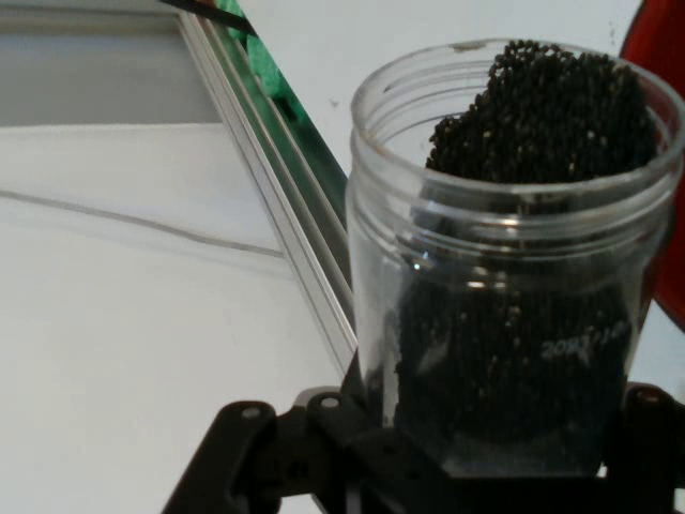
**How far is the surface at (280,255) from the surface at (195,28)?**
Approx. 431mm.

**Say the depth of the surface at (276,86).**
Approx. 812mm.

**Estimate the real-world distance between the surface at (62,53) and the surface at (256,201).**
Approx. 400mm.

